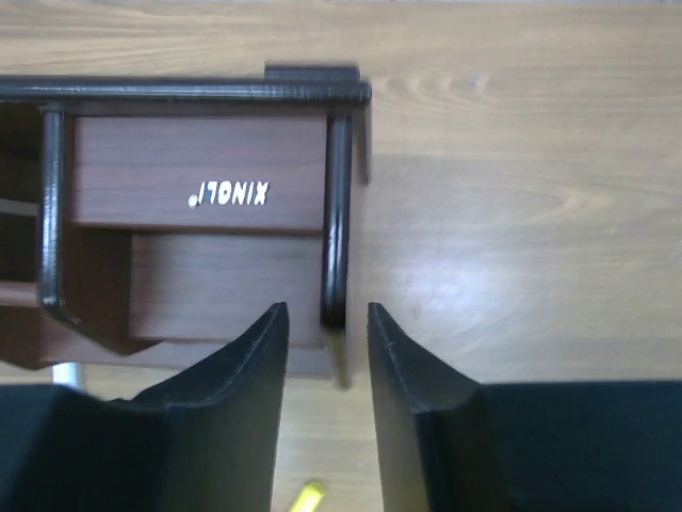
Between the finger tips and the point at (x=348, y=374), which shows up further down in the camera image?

The point at (x=348, y=374) is further down in the camera image.

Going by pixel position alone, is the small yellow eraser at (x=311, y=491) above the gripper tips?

No.

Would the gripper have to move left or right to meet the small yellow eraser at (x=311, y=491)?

Going by the photo, left.

